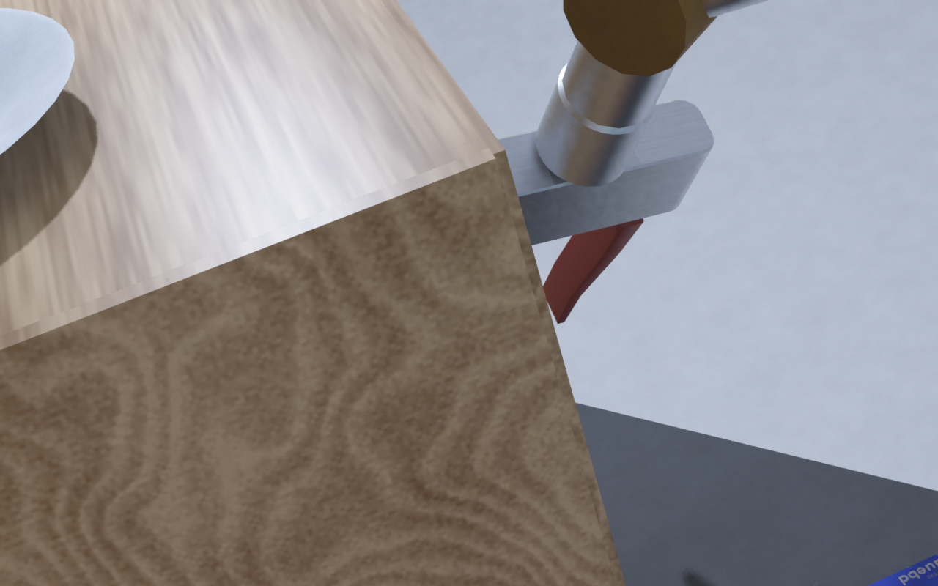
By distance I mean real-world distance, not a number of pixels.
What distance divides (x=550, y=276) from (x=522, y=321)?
413mm

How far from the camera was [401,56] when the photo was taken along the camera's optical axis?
1.529ft

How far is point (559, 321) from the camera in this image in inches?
33.49

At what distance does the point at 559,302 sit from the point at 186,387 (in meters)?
0.446

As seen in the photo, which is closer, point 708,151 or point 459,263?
point 459,263

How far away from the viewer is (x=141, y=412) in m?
0.414

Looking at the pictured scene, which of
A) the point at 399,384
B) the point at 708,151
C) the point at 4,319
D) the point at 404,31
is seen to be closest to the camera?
the point at 4,319

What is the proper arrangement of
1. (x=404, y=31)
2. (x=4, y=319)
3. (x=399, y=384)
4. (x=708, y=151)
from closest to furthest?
(x=4, y=319) → (x=399, y=384) → (x=404, y=31) → (x=708, y=151)

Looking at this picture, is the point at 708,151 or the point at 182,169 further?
the point at 708,151

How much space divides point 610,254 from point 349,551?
1.198 ft

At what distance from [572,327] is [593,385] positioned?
136 mm

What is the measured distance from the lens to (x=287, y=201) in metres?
0.416

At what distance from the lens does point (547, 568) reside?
48.4 cm

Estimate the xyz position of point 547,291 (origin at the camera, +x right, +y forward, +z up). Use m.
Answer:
(0.041, 0.856, 0.001)

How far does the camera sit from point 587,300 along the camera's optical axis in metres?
2.330

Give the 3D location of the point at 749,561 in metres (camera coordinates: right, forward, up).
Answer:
(0.148, 0.859, -0.142)

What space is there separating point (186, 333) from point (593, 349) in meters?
1.848

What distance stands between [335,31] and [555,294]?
0.375m

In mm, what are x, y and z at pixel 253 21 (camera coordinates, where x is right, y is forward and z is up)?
(-67, 510, 85)

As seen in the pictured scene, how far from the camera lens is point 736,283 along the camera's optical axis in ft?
7.464

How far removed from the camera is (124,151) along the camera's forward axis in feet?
1.513

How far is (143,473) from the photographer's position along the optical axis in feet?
1.390

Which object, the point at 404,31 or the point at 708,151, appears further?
the point at 708,151
